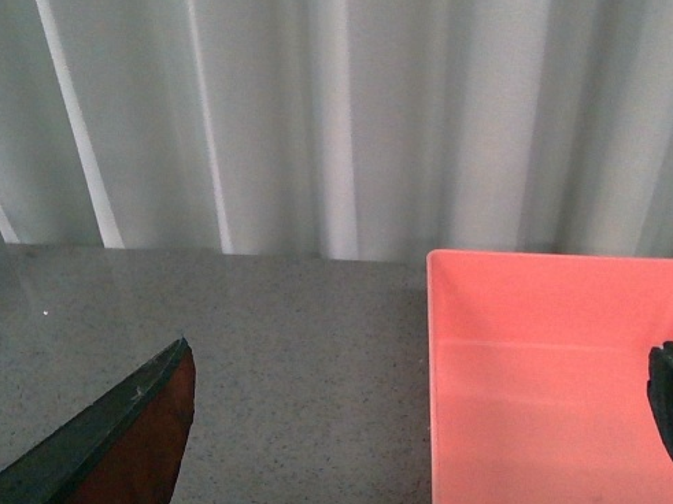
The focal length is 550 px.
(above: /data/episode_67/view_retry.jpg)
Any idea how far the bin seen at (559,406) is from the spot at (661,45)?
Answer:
roughly 362mm
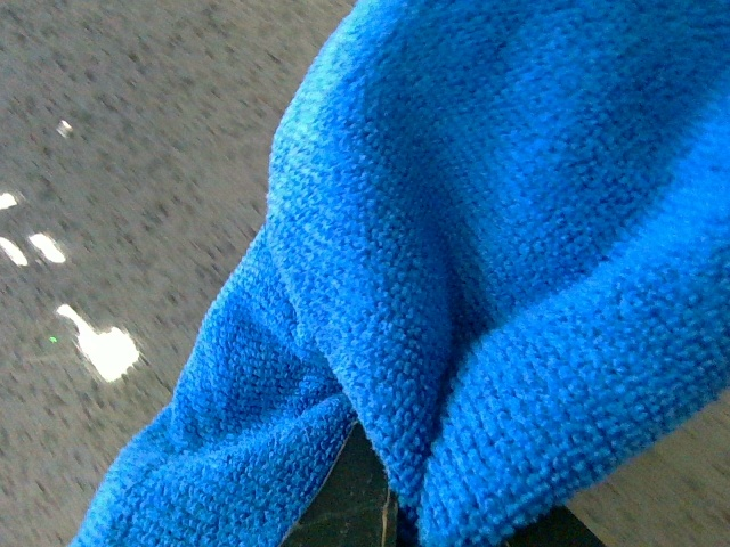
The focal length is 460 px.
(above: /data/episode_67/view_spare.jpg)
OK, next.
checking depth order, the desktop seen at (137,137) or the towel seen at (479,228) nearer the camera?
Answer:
the towel
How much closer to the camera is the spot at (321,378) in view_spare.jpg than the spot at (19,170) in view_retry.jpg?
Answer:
605mm
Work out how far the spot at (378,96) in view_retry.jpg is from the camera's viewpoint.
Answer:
roughly 584mm
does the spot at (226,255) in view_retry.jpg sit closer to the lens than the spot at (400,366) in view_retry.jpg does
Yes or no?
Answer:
no
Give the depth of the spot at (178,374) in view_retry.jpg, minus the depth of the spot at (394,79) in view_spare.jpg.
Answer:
21mm
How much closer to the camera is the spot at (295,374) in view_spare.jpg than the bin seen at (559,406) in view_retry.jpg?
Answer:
369mm
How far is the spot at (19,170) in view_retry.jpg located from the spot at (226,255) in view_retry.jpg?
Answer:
roughly 279mm
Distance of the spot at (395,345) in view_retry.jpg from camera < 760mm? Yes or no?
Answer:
yes
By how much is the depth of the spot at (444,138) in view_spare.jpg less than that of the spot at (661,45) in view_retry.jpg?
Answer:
430mm
